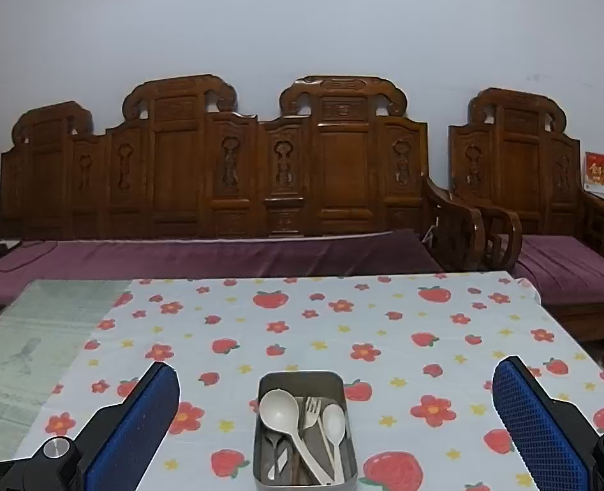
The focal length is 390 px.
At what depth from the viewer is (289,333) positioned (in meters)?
0.756

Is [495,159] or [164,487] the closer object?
[164,487]

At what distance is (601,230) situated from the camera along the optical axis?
4.442ft

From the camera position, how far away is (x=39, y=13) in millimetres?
1394

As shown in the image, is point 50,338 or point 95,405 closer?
point 95,405

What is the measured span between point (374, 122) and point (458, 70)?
459 millimetres

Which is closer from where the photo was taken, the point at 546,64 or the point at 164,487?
the point at 164,487

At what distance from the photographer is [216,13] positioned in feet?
4.714

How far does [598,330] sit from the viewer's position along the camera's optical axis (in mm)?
1083

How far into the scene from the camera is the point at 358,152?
156.3 cm

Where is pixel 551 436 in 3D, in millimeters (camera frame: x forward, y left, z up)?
(69, -56, -44)

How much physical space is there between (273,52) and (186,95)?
0.406 meters

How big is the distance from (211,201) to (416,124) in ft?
2.988

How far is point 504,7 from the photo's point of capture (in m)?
1.367

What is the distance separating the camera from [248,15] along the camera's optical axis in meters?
1.442

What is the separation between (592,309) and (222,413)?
120.8 cm

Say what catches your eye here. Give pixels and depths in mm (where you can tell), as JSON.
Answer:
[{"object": "counter", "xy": [497, 330], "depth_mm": 730}, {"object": "metal tin", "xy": [312, 438]}]

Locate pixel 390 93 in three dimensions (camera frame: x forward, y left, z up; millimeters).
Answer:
(1511, -358, 632)
